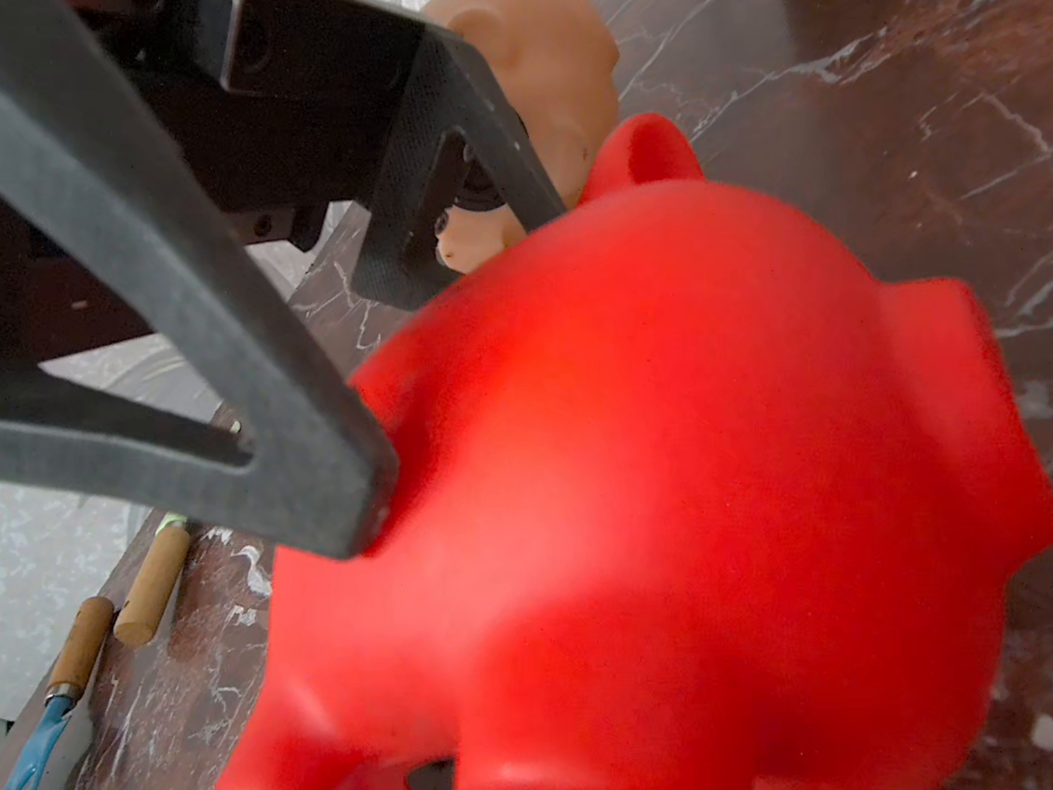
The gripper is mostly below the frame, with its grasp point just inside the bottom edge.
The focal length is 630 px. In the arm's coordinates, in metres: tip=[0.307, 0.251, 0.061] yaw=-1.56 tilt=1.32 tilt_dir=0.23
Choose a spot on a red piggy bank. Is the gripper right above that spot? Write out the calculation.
Red piggy bank: pixel (669, 603)
Spot straight below the gripper: (557, 773)
Error right in the picture ≈ 0.036 m
Error up in the picture ≈ 0.004 m
Picture right, in the arm's axes = (cos(yaw), sin(yaw)) = (cos(-1.56), sin(-1.56)) = (0.011, -1.000)
Picture up, in the arm's axes = (-sin(yaw), cos(yaw)) = (1.000, 0.011)
Move = error right × picture right + error up × picture up = 0.036 × (0.011, -1.000) + 0.004 × (1.000, 0.011) = (0.004, -0.036) m
New position = tip + move = (0.307, 0.251) + (0.004, -0.036) = (0.311, 0.215) m
Length of the move = √(0.004² + (-0.036)²) = 0.036 m
Lined up (within 0.02 m)? 0.036 ≥ 0.02, so no
